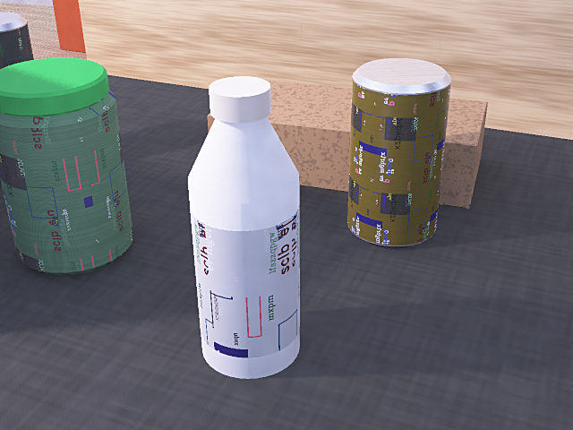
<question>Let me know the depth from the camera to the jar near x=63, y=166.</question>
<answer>46.0 cm</answer>
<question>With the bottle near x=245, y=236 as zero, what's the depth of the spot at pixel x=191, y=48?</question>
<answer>53.3 cm</answer>
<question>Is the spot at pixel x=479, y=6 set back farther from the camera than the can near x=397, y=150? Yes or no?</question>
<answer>Yes</answer>
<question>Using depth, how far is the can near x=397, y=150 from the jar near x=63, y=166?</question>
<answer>21.5 cm</answer>
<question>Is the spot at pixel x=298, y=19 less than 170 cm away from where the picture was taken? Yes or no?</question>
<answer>Yes</answer>
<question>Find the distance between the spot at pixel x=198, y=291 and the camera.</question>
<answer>40.5 cm</answer>
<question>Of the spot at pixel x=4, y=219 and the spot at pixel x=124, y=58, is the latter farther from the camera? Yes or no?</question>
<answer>Yes</answer>
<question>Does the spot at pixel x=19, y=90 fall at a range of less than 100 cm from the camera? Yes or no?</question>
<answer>Yes</answer>
